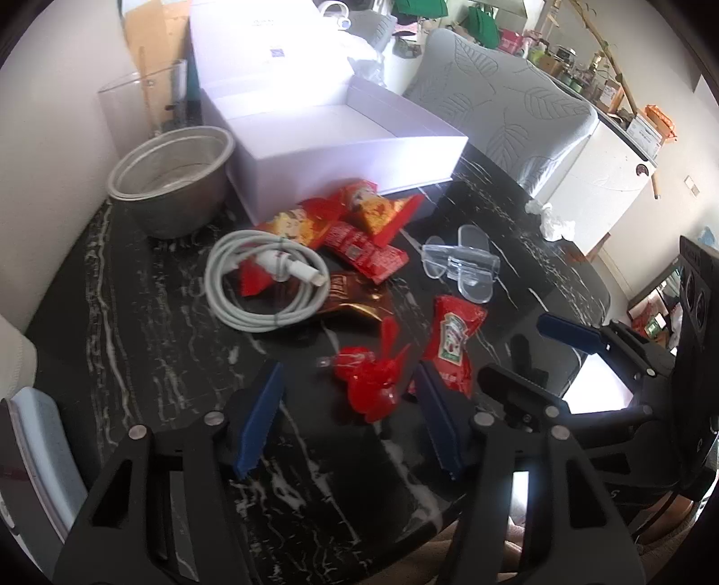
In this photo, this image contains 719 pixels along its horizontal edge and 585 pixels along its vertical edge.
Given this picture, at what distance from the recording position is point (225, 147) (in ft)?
0.542

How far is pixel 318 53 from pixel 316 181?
0.945ft

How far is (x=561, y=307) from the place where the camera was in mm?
209

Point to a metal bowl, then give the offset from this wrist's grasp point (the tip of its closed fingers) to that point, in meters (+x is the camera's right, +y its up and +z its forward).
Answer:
(173, 189), offset (-0.099, 0.091, -0.005)

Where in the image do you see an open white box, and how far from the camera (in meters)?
(342,149), 0.172 meters

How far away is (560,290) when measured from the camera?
0.222 m

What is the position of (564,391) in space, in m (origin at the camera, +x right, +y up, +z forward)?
(0.172, -0.081, 0.160)

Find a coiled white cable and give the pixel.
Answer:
[265,281]

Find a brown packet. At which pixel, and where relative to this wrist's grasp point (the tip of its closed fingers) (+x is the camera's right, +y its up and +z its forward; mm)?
[351,295], offset (1, 31, 29)

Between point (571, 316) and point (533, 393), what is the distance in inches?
6.79

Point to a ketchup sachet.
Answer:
(452,342)

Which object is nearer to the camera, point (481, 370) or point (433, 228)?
point (481, 370)

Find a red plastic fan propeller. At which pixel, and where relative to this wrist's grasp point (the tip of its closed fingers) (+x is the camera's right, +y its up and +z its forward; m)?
[371,383], offset (0.010, -0.008, -0.009)

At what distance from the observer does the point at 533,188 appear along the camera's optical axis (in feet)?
1.398

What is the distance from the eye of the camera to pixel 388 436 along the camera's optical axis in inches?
5.08

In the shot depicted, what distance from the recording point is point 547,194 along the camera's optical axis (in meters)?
1.235

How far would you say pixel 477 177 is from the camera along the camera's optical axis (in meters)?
0.307

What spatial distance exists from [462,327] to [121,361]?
214mm

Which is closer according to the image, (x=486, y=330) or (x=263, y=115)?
(x=486, y=330)

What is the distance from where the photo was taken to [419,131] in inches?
11.14

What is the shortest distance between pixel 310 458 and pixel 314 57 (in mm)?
449

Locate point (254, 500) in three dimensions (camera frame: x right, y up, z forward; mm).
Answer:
(-46, -101, 98)

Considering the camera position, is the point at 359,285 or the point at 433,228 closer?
the point at 359,285
